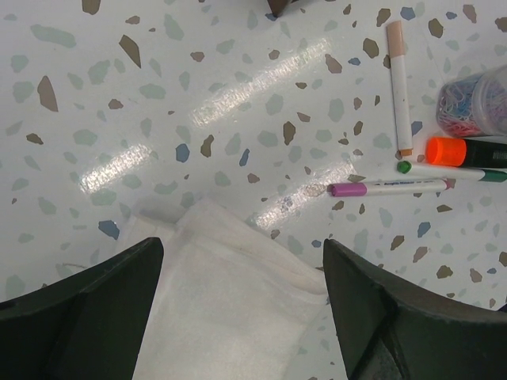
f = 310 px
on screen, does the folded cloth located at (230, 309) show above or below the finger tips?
below
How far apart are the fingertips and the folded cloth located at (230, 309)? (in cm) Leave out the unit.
13.2
